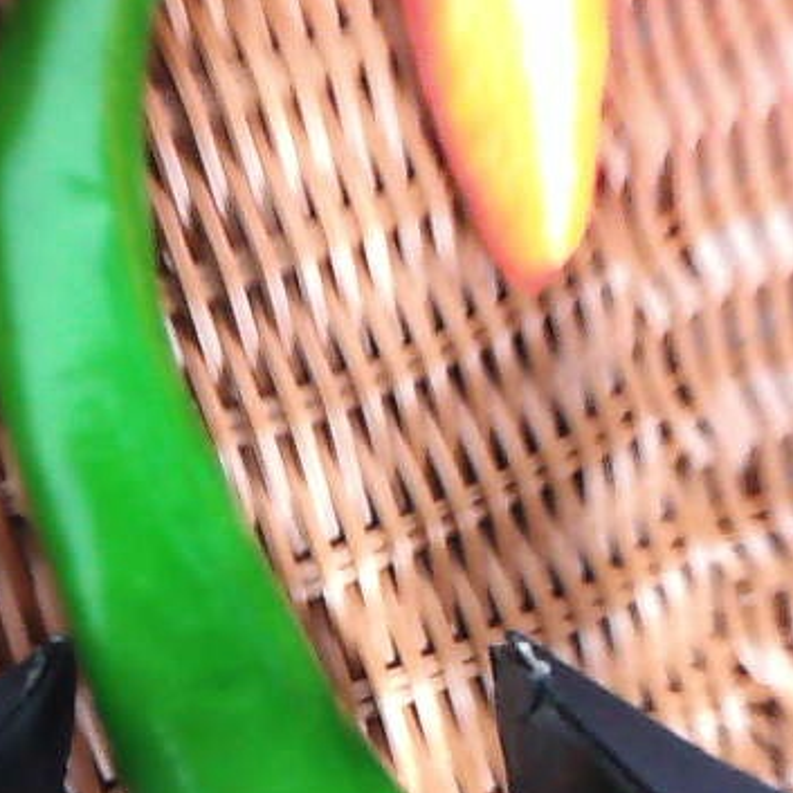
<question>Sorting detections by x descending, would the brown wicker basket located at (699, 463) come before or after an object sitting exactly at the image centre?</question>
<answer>Before</answer>
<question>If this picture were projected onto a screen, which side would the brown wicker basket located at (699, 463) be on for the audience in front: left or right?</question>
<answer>Right</answer>
